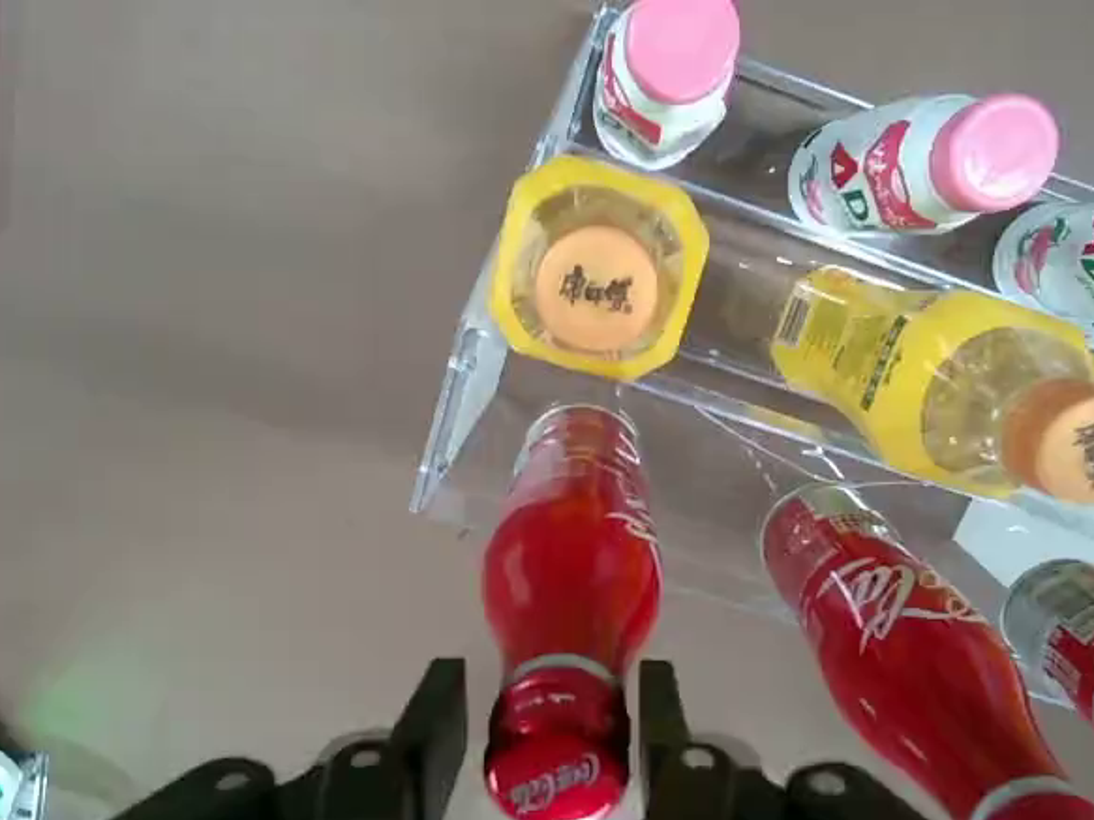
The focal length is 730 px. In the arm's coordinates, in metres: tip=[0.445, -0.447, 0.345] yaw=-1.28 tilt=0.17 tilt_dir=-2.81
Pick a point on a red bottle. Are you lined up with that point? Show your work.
Red bottle: pixel (573, 545)
Going straight down, the gripper lands at: (553, 696)
Error right in the image ≈ 0.003 m
Error up in the image ≈ 0.022 m
Image right, in the arm's axes = (cos(yaw), sin(yaw)) = (cos(-1.28), sin(-1.28)) = (0.287, -0.958)
Image up, in the arm's axes = (-sin(yaw), cos(yaw)) = (0.958, 0.287)
Move = error right × image right + error up × image up = 0.003 × (0.287, -0.958) + 0.022 × (0.958, 0.287) = (0.022, 0.003) m
New position = tip + move = (0.445, -0.447) + (0.022, 0.003) = (0.467, -0.444) m
Length of the move = √(0.022² + 0.003²) = 0.022 m
Lined up (within 0.02 m)? 0.022 ≥ 0.02, so no
